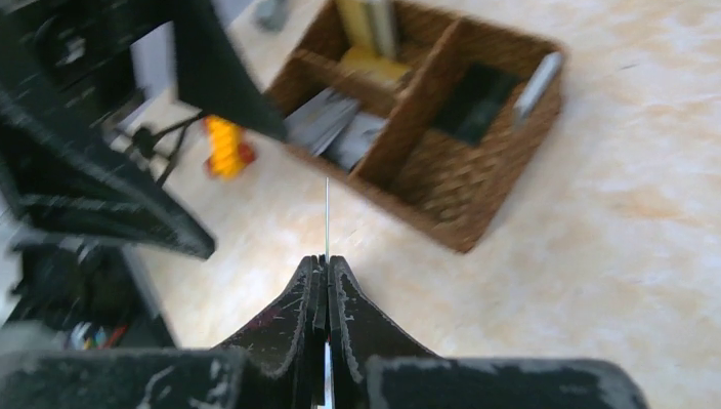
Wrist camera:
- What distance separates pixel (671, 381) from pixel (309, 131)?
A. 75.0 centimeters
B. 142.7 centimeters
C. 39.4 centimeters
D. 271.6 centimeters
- C. 39.4 centimeters
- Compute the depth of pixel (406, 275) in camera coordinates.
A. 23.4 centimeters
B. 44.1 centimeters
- B. 44.1 centimeters
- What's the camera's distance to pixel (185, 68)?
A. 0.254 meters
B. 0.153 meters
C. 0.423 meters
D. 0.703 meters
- A. 0.254 meters
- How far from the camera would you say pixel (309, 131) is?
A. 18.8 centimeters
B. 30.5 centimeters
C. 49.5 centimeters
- C. 49.5 centimeters
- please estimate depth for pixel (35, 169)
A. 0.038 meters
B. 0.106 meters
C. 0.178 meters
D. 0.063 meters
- C. 0.178 meters
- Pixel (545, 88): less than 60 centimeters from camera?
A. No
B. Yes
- B. Yes
